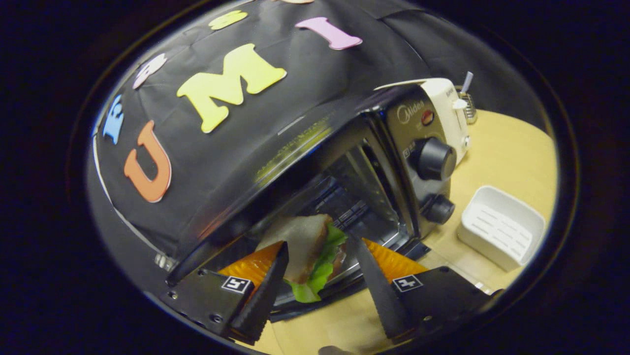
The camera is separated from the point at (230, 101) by 0.41 m.
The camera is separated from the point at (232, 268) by 0.08 m.
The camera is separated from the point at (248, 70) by 0.38 m.
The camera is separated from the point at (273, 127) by 0.47 m.
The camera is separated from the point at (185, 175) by 0.43 m.
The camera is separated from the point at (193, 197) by 0.46 m.
